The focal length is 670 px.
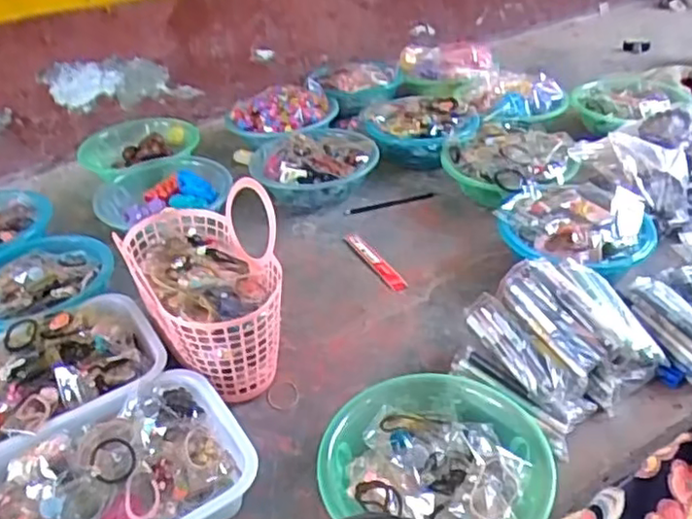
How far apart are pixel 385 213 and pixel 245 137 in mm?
385

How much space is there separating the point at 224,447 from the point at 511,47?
5.985 feet

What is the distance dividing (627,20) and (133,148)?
1.75 m

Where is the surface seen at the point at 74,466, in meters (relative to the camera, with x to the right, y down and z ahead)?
(-0.290, 0.220, 0.719)

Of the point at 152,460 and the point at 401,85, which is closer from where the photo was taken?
the point at 152,460

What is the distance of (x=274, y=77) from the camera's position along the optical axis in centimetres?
180.6

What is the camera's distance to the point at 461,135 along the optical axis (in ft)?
4.37

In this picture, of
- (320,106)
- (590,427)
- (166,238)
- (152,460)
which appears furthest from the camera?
(320,106)

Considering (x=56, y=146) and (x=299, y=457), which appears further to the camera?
(x=56, y=146)

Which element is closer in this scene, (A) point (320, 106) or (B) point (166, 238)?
(B) point (166, 238)

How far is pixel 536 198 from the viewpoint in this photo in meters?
1.09

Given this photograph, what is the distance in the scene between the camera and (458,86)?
1628mm

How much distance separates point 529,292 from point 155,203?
0.72m

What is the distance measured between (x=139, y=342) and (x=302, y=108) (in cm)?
75.0

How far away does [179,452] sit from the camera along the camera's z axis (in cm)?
73.5

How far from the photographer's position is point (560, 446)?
30.67 inches

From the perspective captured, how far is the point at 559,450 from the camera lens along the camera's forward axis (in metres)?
0.78

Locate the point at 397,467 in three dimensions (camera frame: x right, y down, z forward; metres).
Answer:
(0.055, 0.220, 0.711)

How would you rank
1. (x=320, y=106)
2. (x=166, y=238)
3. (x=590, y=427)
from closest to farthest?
(x=590, y=427)
(x=166, y=238)
(x=320, y=106)

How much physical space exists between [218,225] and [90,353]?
0.25 metres

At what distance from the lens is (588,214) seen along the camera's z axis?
1041mm

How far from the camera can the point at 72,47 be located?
143.8 cm

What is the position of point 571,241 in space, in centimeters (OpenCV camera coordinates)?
(33.3, -2.7, 99.5)
